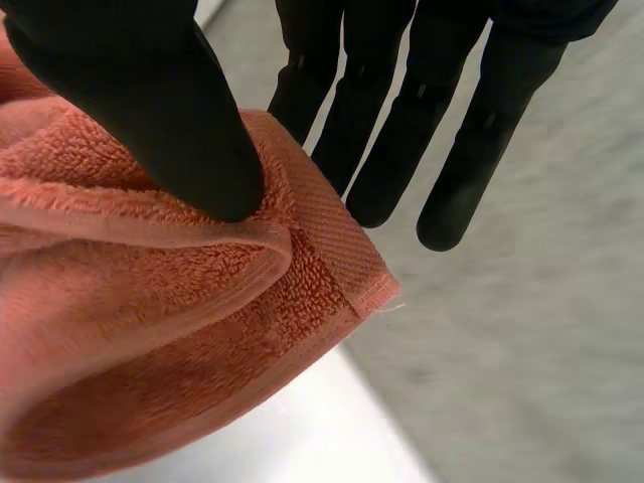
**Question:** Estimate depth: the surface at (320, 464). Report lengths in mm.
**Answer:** I'd estimate 382 mm.

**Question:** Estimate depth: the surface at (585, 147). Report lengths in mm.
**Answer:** I'd estimate 489 mm.

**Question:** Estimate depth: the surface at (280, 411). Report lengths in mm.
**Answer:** I'd estimate 396 mm.

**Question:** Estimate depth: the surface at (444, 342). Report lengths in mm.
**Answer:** I'd estimate 539 mm.

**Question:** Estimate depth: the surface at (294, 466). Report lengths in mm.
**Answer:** I'd estimate 355 mm.

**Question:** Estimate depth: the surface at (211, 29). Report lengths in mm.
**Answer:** I'd estimate 832 mm.

